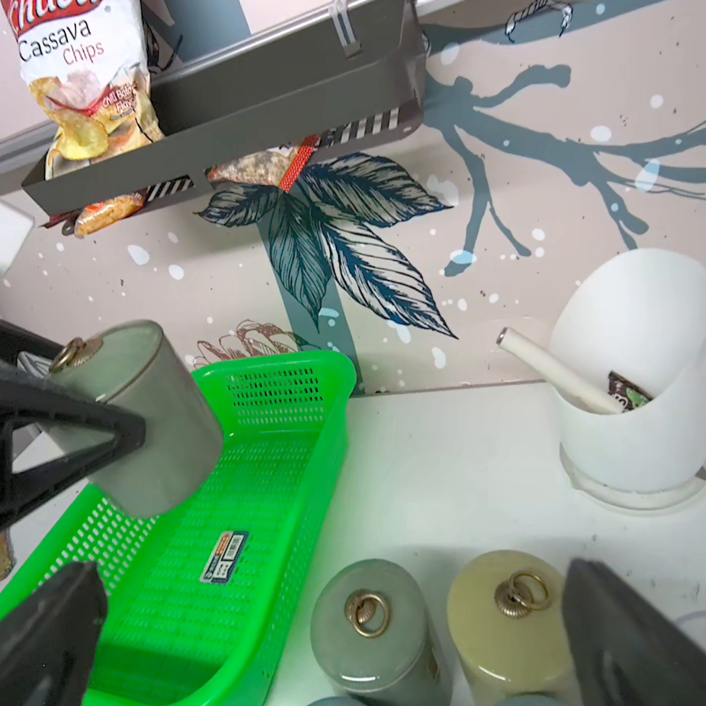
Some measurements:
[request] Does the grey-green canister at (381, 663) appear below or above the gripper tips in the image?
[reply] In the image, the grey-green canister at (381, 663) is below the gripper tips.
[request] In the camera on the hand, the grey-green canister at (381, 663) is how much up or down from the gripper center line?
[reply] I'd say 22.2 centimeters down.
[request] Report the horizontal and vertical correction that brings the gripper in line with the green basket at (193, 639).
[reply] Roughly 12.4 centimeters to the left and 35.8 centimeters down.
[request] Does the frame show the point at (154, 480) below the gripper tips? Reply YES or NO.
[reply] NO.
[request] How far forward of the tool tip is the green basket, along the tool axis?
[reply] 20.4 centimeters forward.
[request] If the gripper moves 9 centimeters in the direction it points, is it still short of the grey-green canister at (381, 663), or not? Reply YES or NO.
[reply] YES
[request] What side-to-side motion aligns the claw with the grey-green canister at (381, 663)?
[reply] I'd say 3.0 centimeters to the right.
